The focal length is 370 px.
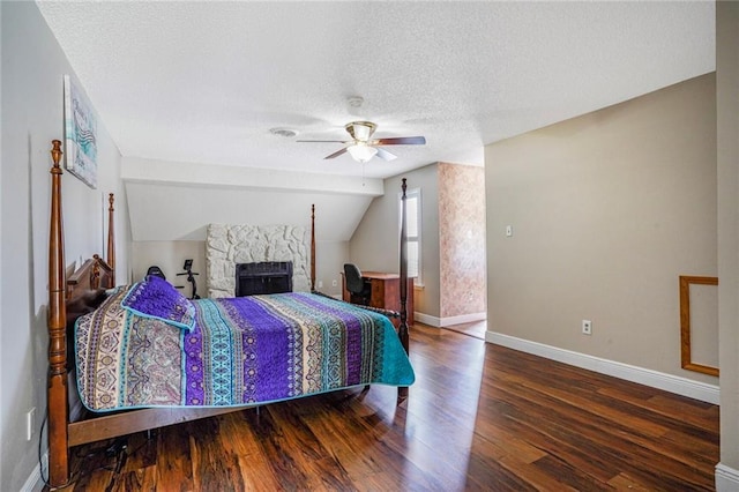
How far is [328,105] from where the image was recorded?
9.81 feet

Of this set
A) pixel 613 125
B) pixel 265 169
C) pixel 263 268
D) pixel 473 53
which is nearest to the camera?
pixel 473 53

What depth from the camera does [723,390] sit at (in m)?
1.70

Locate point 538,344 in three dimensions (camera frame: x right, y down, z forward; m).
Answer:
(1.75, 1.02, 3.83)

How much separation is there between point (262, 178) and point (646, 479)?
5032 millimetres

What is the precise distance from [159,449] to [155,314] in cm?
80

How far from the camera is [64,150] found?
7.09 ft

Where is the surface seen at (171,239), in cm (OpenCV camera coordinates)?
(-320, -10, 600)

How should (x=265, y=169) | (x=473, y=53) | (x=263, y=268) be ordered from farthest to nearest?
(x=263, y=268)
(x=265, y=169)
(x=473, y=53)

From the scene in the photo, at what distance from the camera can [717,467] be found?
5.64 feet

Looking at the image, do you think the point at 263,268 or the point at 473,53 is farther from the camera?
the point at 263,268

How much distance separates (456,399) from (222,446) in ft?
5.43

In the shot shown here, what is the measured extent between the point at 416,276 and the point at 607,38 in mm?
3851

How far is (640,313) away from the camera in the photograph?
3043 mm

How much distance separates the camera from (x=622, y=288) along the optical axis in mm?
3150

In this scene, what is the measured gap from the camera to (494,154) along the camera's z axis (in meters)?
4.29

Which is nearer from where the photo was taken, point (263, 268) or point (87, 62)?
point (87, 62)

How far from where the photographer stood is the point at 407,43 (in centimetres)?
212

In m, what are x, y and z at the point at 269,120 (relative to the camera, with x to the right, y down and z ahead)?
(-0.90, -1.13, 3.35)

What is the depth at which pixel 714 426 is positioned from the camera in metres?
2.31

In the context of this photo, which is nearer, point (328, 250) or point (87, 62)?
point (87, 62)

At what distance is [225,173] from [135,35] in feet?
10.5

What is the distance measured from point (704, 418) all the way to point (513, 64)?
2615 millimetres
